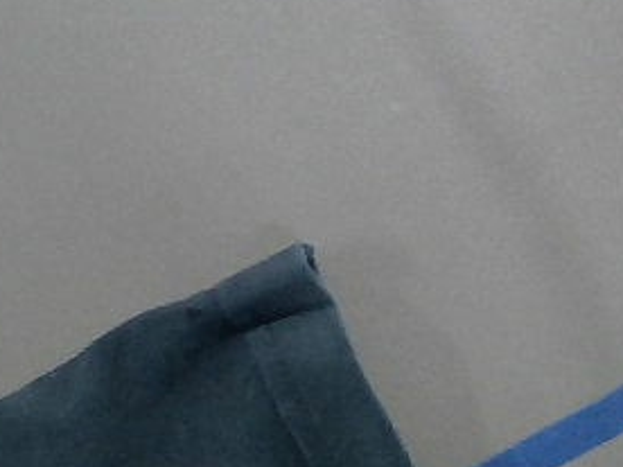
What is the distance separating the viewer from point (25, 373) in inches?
10.37

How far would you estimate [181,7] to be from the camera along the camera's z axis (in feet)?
0.86

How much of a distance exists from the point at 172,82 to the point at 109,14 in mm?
24

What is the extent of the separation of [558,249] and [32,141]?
0.13 metres

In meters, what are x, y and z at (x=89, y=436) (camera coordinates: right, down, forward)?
(-0.055, 0.051, 0.254)

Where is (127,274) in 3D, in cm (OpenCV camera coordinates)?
(-4.7, 1.0, 26.2)

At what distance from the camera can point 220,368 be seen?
24.8 cm

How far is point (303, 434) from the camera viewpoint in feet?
0.80

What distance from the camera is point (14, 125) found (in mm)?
264

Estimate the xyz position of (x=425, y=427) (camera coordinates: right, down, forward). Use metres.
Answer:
(0.028, 0.047, 0.256)

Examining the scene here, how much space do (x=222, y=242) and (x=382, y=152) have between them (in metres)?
0.04

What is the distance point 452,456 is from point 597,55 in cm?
10.1

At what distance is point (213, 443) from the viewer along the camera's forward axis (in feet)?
0.81

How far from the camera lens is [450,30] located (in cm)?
25.9

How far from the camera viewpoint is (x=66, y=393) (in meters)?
0.26

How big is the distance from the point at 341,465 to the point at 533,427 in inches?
1.88

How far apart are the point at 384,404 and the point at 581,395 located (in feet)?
0.15

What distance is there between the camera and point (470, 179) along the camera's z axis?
0.26 meters
